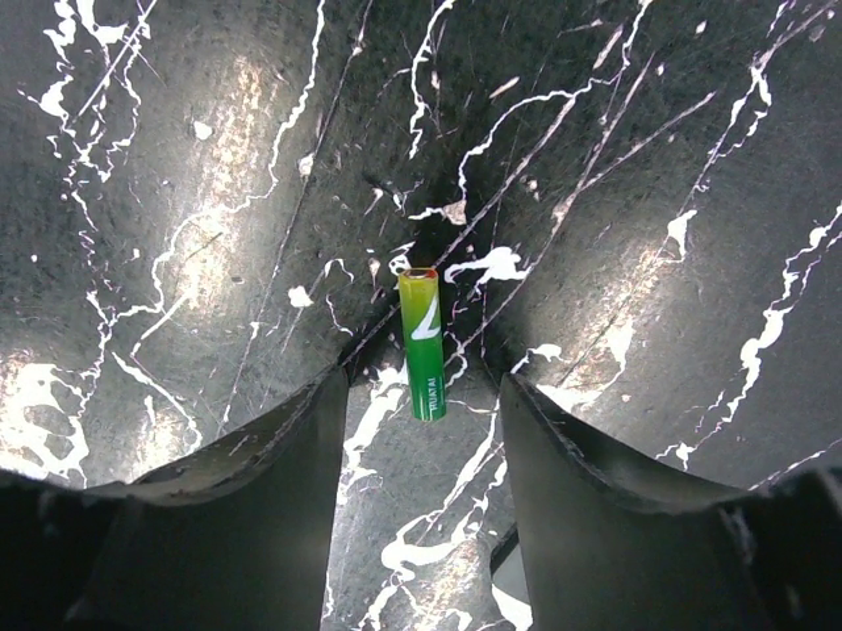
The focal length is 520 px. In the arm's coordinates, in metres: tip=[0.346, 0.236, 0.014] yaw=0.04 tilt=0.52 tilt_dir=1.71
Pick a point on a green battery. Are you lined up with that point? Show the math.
Green battery: at (420, 329)
Spot straight below the gripper: (420, 388)
Error right in the picture: about 0.001 m
Error up in the picture: about 0.021 m
Picture right, in the arm's axes = (cos(yaw), sin(yaw)) = (cos(0.04), sin(0.04)) = (0.999, 0.040)
Picture up, in the arm's axes = (-sin(yaw), cos(yaw)) = (-0.040, 0.999)
Move = error right * picture right + error up * picture up = 0.001 * (0.999, 0.040) + 0.021 * (-0.040, 0.999) = (0.000, 0.021) m
Target = tip + move = (0.346, 0.236) + (0.000, 0.021) = (0.346, 0.257) m
Distance to move = sqrt(0.000^2 + 0.021^2) = 0.021 m
Lined up (within 0.02 m)? 0.021 >= 0.02, so no
